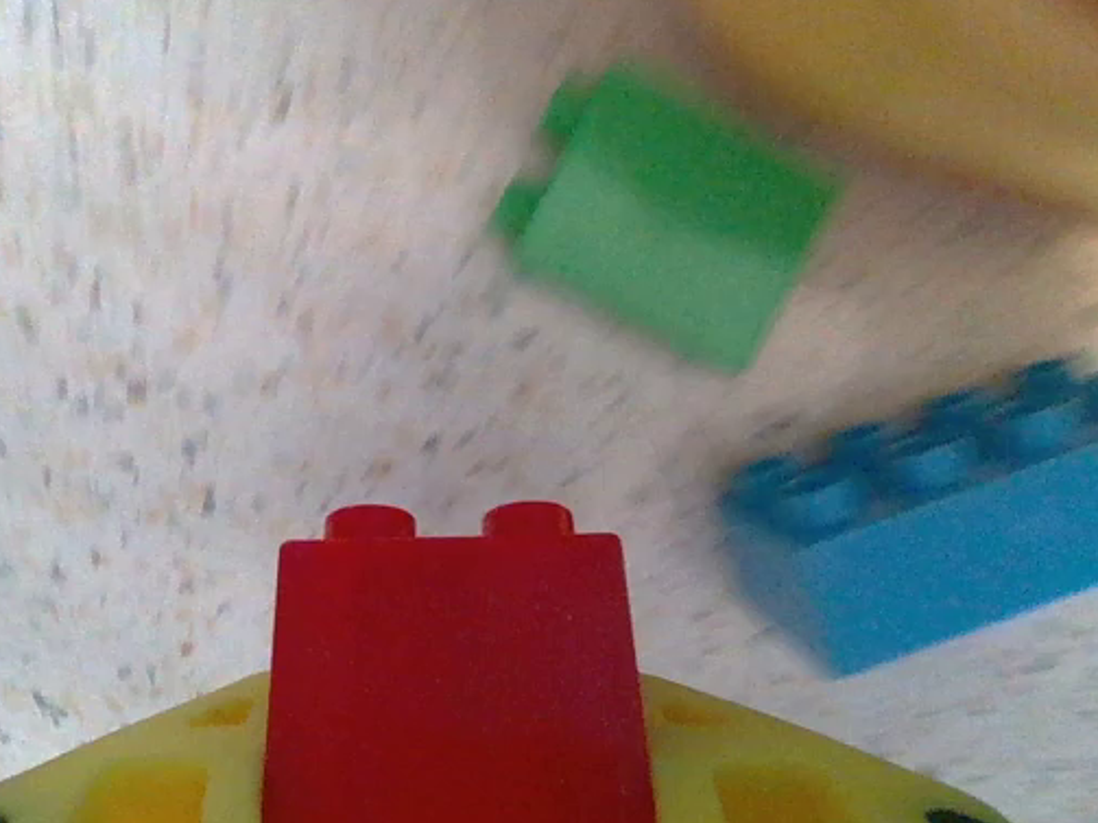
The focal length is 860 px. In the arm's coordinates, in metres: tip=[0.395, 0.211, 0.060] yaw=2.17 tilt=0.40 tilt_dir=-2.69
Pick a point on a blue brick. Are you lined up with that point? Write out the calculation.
Blue brick: pixel (957, 527)
Going straight down, the gripper lands at: (459, 721)
Error right in the image ≈ 0.066 m
Error up in the image ≈ 0.018 m
Image right, in the arm's axes = (cos(yaw), sin(yaw)) = (cos(2.17), sin(2.17)) = (-0.564, 0.826)
Image up, in the arm's axes = (-sin(yaw), cos(yaw)) = (-0.826, -0.564)
Move = error right × image right + error up × image up = 0.066 × (-0.564, 0.826) + 0.018 × (-0.826, -0.564) = (-0.052, 0.044) m
New position = tip + move = (0.395, 0.211) + (-0.052, 0.044) = (0.343, 0.255) m
Distance to move = √((-0.052)² + 0.044²) = 0.068 m
Lined up (within 0.02 m)? 0.068 ≥ 0.02, so no
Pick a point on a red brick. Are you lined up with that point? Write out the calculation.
Red brick: pixel (455, 712)
Going straight down, the gripper lands at: (459, 721)
Error right in the image ≈ -0.002 m
Error up in the image ≈ 0.011 m
Image right, in the arm's axes = (cos(yaw), sin(yaw)) = (cos(2.17), sin(2.17)) = (-0.564, 0.826)
Image up, in the arm's axes = (-sin(yaw), cos(yaw)) = (-0.826, -0.564)
Move = error right × image right + error up × image up = -0.002 × (-0.564, 0.826) + 0.011 × (-0.826, -0.564) = (-0.008, -0.008) m
New position = tip + move = (0.395, 0.211) + (-0.008, -0.008) = (0.387, 0.203) m
Distance to move = √((-0.008)² + (-0.008)²) = 0.011 m
Lined up (within 0.02 m)? 0.011 < 0.02, so yes
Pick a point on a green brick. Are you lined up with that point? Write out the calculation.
Green brick: pixel (673, 221)
Going straight down, the gripper lands at: (459, 721)
Error right in the image ≈ 0.033 m
Error up in the image ≈ 0.059 m
Image right, in the arm's axes = (cos(yaw), sin(yaw)) = (cos(2.17), sin(2.17)) = (-0.564, 0.826)
Image up, in the arm's axes = (-sin(yaw), cos(yaw)) = (-0.826, -0.564)
Move = error right × image right + error up × image up = 0.033 × (-0.564, 0.826) + 0.059 × (-0.826, -0.564) = (-0.067, -0.006) m
New position = tip + move = (0.395, 0.211) + (-0.067, -0.006) = (0.328, 0.205) m
Distance to move = √((-0.067)² + (-0.006)²) = 0.067 m
Lined up (within 0.02 m)? 0.067 ≥ 0.02, so no
